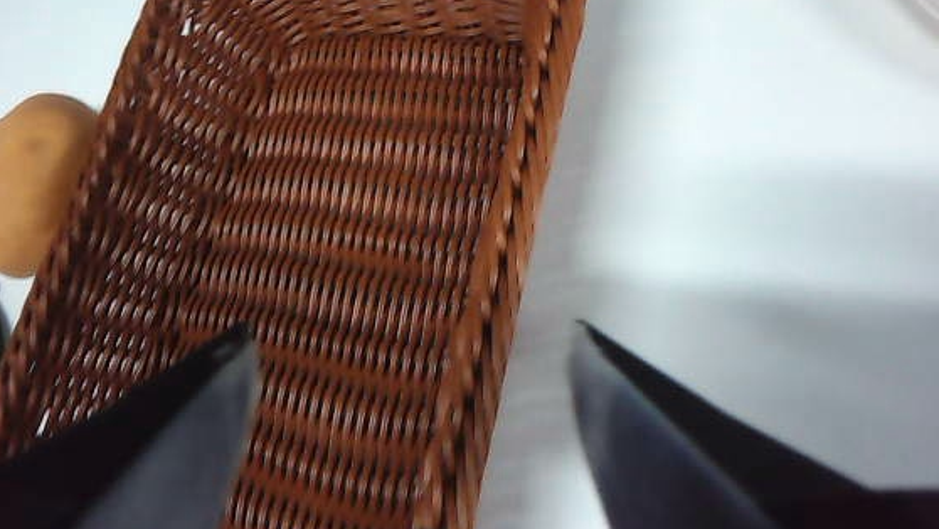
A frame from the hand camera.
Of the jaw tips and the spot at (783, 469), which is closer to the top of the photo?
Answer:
the jaw tips
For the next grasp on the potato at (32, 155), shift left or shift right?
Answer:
left
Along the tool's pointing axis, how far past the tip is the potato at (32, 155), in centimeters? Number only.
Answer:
22.7
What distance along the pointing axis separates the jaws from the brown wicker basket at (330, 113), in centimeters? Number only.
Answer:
22.8
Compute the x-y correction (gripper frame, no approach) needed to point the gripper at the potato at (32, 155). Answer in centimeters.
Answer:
left: 17.4, then down: 3.7
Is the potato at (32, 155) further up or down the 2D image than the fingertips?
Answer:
up
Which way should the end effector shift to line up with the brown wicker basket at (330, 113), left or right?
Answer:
left
